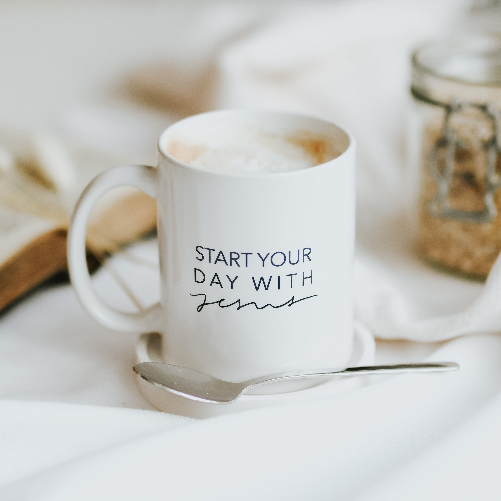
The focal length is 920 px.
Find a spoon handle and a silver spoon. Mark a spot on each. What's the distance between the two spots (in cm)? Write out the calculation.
Spoon handle: pixel (360, 370), depth: about 38.7 cm
Silver spoon: pixel (231, 392), depth: about 37.8 cm
Gap in the image plane: about 5.4 cm
Depth gap = 38.7 - 37.8 = 0.9 cm
Straight-line distance = sqrt(gap in the image plane^2 + depth gap^2) = sqrt(5.4^2 + 0.9^2) = 5.5 cm
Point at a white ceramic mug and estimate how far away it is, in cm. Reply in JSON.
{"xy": [242, 254], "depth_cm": 36.7}
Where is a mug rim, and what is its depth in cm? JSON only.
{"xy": [253, 175], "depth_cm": 35.5}
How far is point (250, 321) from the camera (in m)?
0.378
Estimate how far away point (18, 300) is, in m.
0.478
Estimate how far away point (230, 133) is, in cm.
41.4
